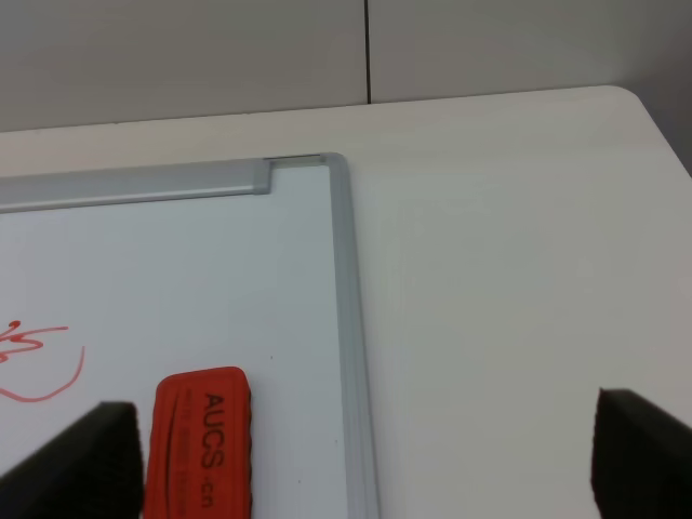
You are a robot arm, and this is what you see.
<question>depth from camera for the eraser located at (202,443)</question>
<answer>Depth: 15.2 inches.</answer>
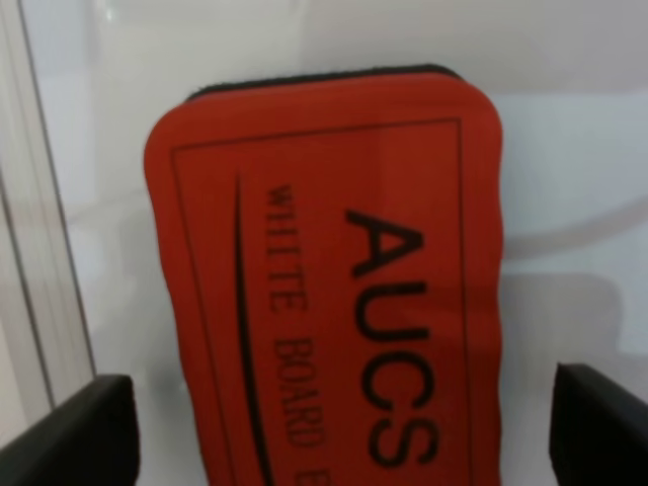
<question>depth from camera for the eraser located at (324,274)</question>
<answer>Depth: 4.2 inches.</answer>
